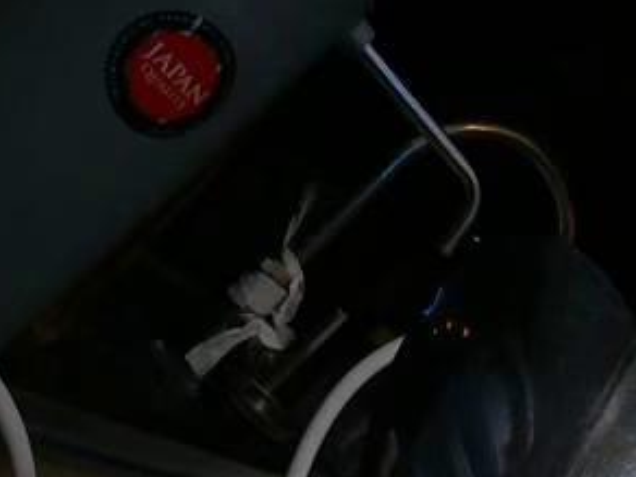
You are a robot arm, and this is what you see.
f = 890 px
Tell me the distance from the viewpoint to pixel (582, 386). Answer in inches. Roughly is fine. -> Approximately 4 in
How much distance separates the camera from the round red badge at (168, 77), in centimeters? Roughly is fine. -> Approximately 33 cm
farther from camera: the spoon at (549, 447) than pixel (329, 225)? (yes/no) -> No
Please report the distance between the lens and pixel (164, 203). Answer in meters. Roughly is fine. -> Approximately 0.38 m
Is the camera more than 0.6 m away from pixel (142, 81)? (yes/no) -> No
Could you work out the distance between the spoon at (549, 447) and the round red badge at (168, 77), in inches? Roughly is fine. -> Approximately 10 in
